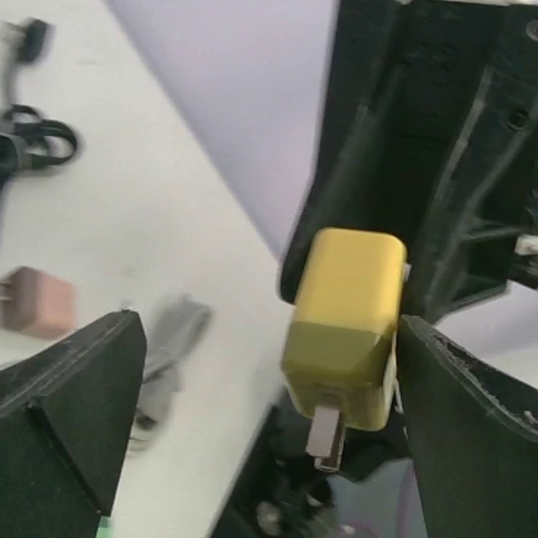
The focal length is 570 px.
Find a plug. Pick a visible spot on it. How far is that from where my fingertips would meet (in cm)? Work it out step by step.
Where the fingertips would meet: pixel (267, 320), depth ≈ 15.0 cm
Plug: pixel (344, 326), depth ≈ 14.0 cm
Ahead = object depth - fingertip depth = 14.0 - 15.0 = -1.0 cm
Right of the fingertips ≈ 1.9 cm
Down from the fingertips ≈ 0.0 cm
Straight-line distance = sqrt(ahead^2 + right^2 + down^2) = sqrt((-1.0)^2 + 1.9^2 + 0.0^2) = 2.1 cm
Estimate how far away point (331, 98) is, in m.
0.199
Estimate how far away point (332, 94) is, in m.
0.199
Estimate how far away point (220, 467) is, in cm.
50.5
